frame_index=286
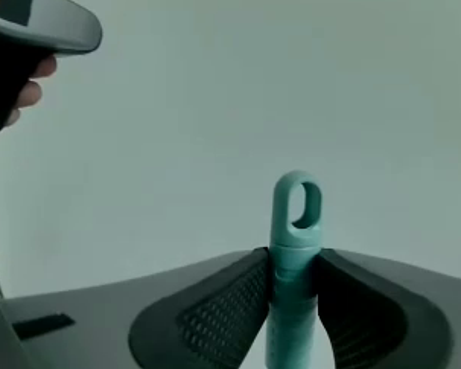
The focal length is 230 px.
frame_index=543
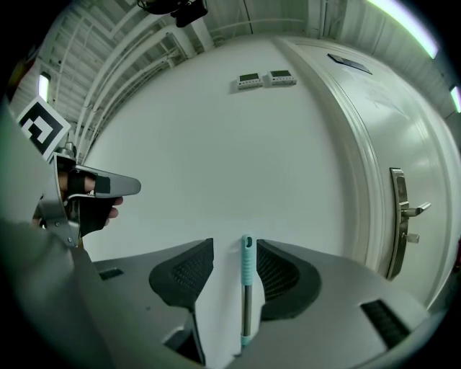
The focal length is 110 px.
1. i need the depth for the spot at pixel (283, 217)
~7.8in
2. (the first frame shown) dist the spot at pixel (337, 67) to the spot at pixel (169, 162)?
~7.9in
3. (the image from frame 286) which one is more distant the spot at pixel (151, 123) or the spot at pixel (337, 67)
the spot at pixel (151, 123)
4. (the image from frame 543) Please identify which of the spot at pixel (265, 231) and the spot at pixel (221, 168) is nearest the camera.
the spot at pixel (265, 231)
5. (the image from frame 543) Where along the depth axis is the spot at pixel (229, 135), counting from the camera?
~10.7in
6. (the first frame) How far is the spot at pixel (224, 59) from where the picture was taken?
~8.5in
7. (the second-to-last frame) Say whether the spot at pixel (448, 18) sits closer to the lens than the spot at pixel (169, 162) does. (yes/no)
yes
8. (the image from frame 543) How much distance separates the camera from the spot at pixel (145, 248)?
~10.8in
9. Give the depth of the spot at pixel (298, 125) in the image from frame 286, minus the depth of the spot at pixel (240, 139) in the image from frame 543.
-2.9in
